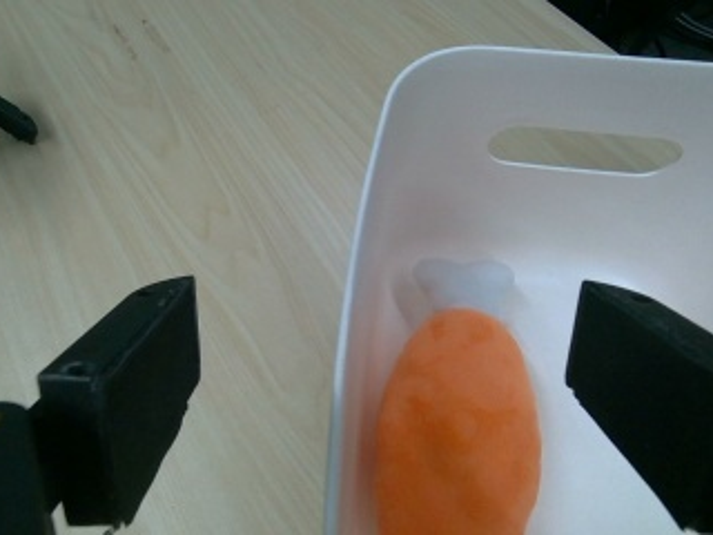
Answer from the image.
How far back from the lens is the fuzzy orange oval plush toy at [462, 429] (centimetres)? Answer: approximately 23.2 cm
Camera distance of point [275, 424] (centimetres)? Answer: approximately 26.0 cm
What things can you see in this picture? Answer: A fuzzy orange object with a whitish end, a white bin, a wood-grain tabletop, and black gripper fingers.
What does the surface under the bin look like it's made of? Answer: Light wood or wood-look laminate
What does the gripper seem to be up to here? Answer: Picking from or placing into a bin
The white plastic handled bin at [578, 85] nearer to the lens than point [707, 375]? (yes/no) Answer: no
